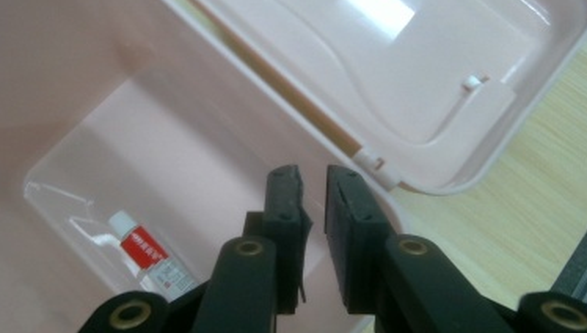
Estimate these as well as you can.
In this photo, of the surface at (33, 134) and the surface at (576, 256), the more distant one is the surface at (576, 256).
The depth of the surface at (66, 22) is 18.1 cm.
The Euclidean distance from the surface at (66, 22) to the surface at (7, 131) measures 8.1 cm.
